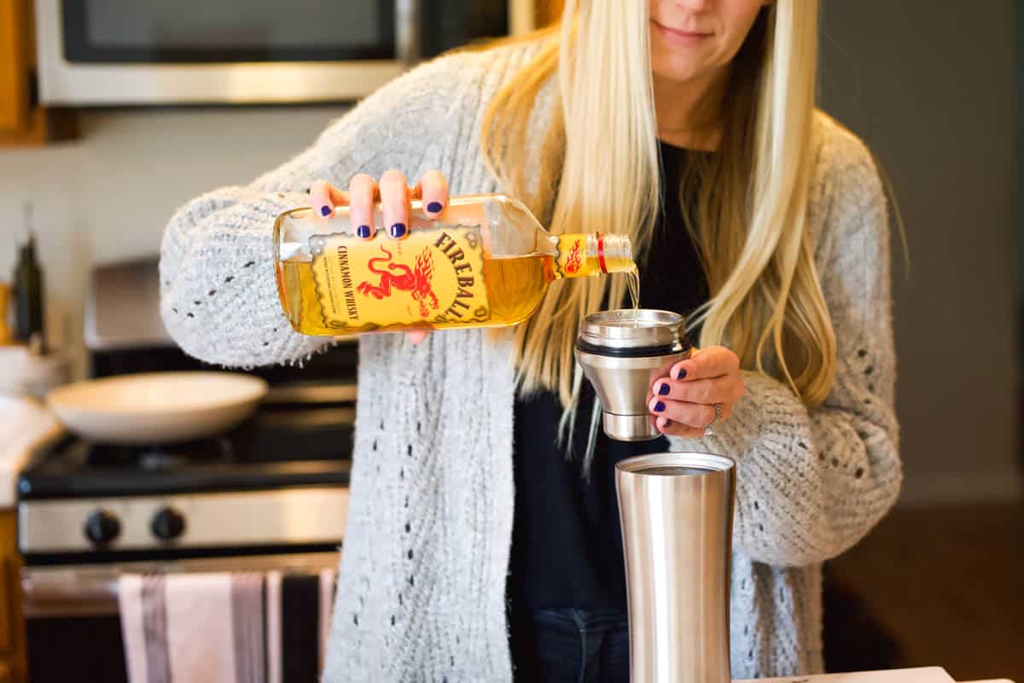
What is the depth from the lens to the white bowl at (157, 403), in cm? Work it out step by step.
Edges: (45, 399), (266, 392)
Actual size across the line of sight ~ 39.6 cm
Size in the image = sqrt((266 - 45)**2 + (399 - 392)**2) = 221 px
Focal length ~ 1120 px
Depth = focal length * actual size / size in the image = 1120 * 39.6 / 221 = 200.7 cm
